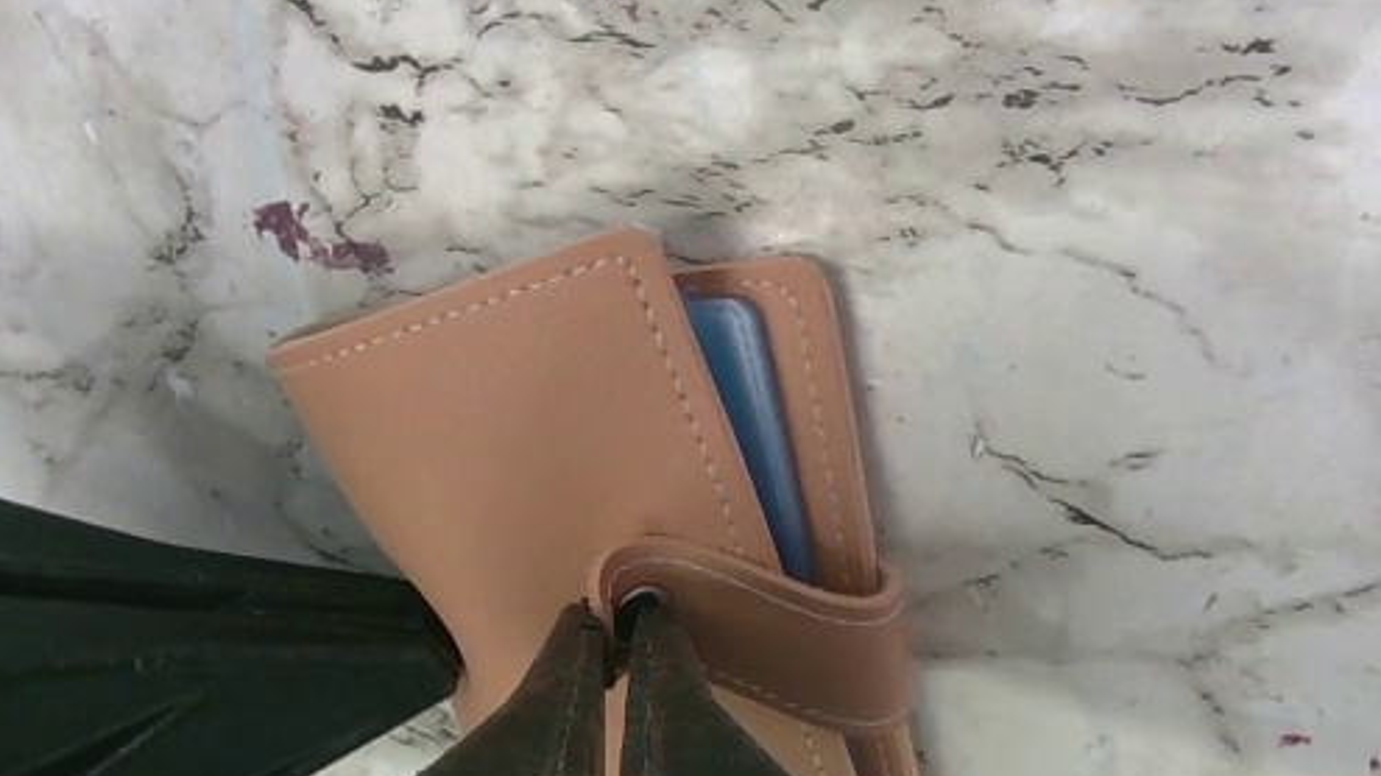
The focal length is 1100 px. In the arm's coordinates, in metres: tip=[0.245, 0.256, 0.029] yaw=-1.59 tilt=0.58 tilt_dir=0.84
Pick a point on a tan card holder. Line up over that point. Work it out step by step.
Tan card holder: at (520, 425)
Spot straight below the gripper: (688, 568)
Offset right in the image ≈ -0.016 m
Offset up in the image ≈ 0.028 m
Image right, in the arm's axes = (cos(yaw), sin(yaw)) = (cos(-1.59), sin(-1.59)) = (-0.019, -1.000)
Image up, in the arm's axes = (-sin(yaw), cos(yaw)) = (1.000, -0.019)
Move = offset right × image right + offset up × image up = -0.016 × (-0.019, -1.000) + 0.028 × (1.000, -0.019) = (0.028, 0.015) m
Goal = tip + move = (0.245, 0.256) + (0.028, 0.015) = (0.273, 0.271) m
Distance to move = √(0.028² + 0.015²) = 0.032 m
Already lined up (within 0.02 m)? 0.032 ≥ 0.02, so no
